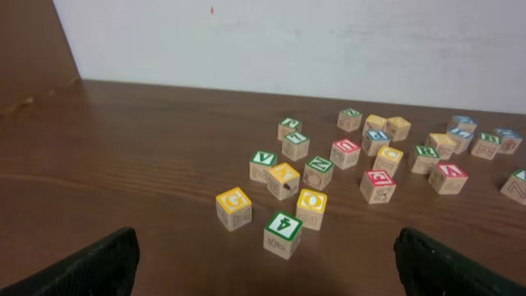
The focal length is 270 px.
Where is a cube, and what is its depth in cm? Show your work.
Location: (448, 177)
Endpoints: (438, 193), (455, 165)
Apparent size = √((455 - 438)² + (193 - 165)²) = 33 px
Actual size ≈ 4.5 cm
Distance from the camera = focal length · actual size / apparent size = 270 · 4.5 / 33 = 36.8 cm
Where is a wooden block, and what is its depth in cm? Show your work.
Location: (309, 208)
Endpoints: (305, 227), (314, 191)
Apparent size = √((314 - 305)² + (227 - 191)²) = 37 px
Actual size ≈ 4.1 cm
Distance from the camera = focal length · actual size / apparent size = 270 · 4.1 / 37 = 29.9 cm
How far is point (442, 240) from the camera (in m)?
0.293
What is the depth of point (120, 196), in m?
0.331
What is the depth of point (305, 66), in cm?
57.2
